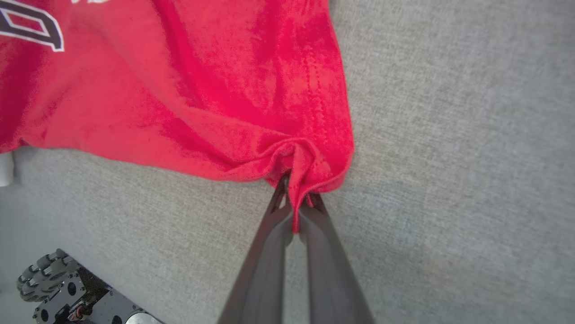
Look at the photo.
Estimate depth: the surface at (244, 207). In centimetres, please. 11.4 centimetres.
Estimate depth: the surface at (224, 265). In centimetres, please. 12.0 centimetres.
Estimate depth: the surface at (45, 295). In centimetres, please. 37.5 centimetres.
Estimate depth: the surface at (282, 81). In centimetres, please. 10.7 centimetres.
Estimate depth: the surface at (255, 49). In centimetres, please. 10.9 centimetres.
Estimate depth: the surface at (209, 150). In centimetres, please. 11.7 centimetres.
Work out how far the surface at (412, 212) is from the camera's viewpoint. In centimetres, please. 9.5 centimetres.
